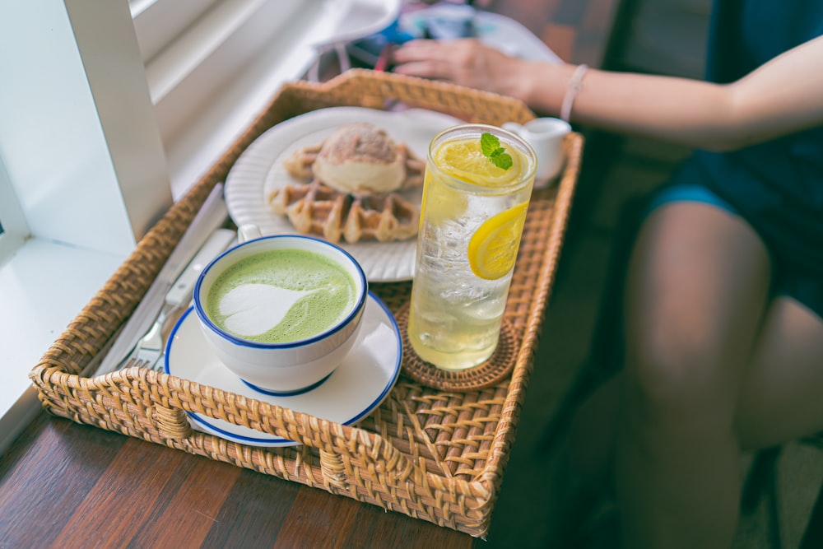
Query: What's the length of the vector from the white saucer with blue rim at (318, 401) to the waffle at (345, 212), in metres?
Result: 0.190 m
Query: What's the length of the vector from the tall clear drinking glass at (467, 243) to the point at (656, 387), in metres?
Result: 0.295 m
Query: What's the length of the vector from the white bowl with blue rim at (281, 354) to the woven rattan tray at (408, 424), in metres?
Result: 0.109 m
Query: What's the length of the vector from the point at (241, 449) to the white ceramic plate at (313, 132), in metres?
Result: 0.334 m
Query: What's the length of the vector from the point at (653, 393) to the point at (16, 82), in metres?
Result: 0.541 m
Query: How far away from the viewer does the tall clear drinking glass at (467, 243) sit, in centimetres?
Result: 54.7 cm
